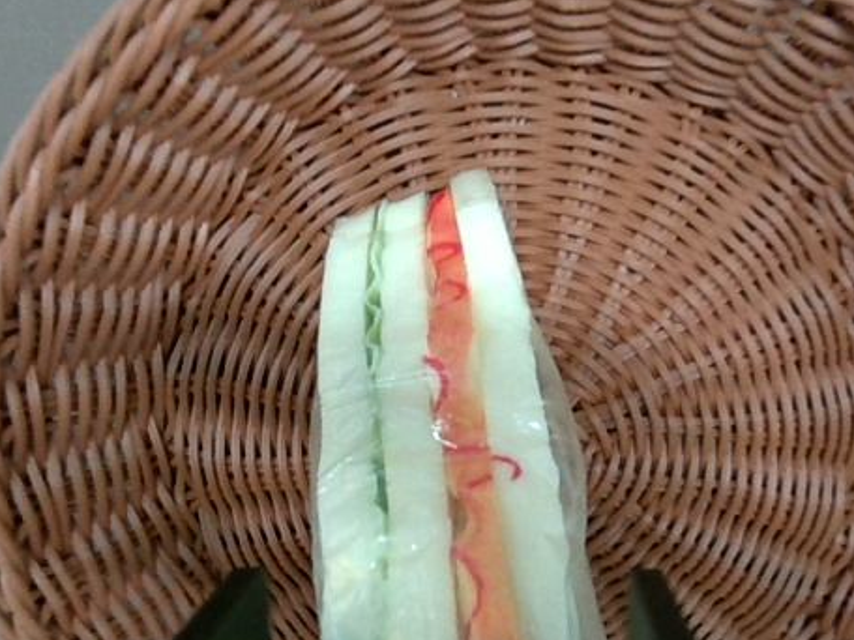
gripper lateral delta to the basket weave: 10 cm to the right
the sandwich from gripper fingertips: 3 cm
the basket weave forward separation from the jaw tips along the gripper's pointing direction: 6 cm
